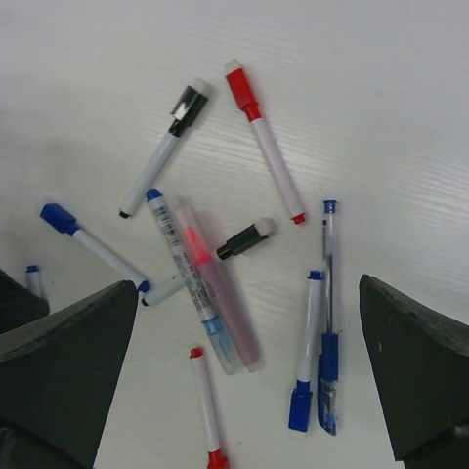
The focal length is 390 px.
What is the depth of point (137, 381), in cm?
29.0
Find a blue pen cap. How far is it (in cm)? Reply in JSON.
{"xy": [63, 222], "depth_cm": 28.7}
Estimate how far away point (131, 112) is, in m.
0.28
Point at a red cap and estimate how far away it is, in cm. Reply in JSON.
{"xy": [239, 83], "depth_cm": 24.0}
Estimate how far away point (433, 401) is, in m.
0.09
